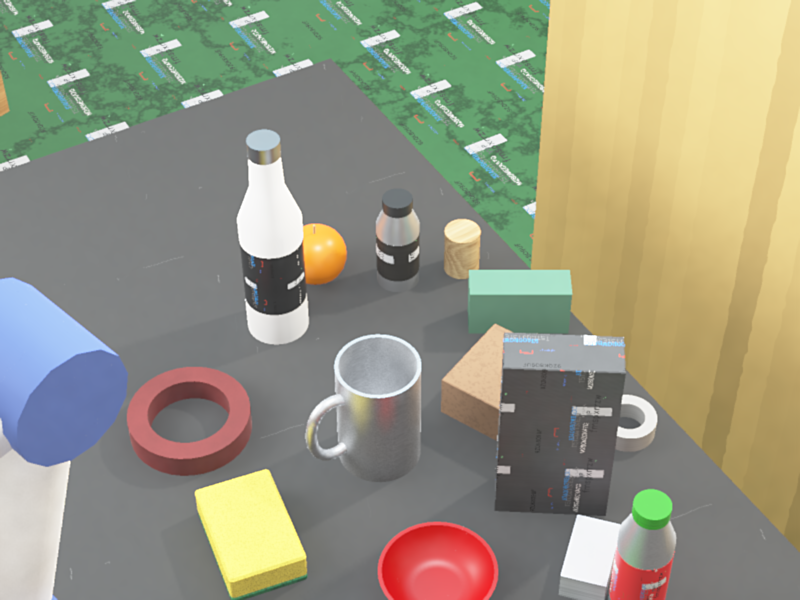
Q1. Is it more than 2 meters from the camera to the box near (558,422)? Write 1 for yes and 0 for no.
A1. 0

Q2. How far away from the viewer does the block near (589,559) sit, in m?
A2. about 1.31 meters

Q3. Which of the surface at (315,240) or the bottle near (644,550) is the shorter distance from the camera?
A3. the bottle near (644,550)

Q4. Does the surface at (144,141) or the surface at (274,64) sit farther from the camera?
A4. the surface at (274,64)

Q5. Taking depth into account, what's the distance between the box near (558,422) and the surface at (656,579), in m?
A5. about 0.15 meters

Q6. Distance from camera to the surface at (371,431): does it exceed 2 meters? Write 1 for yes and 0 for no.
A6. 0

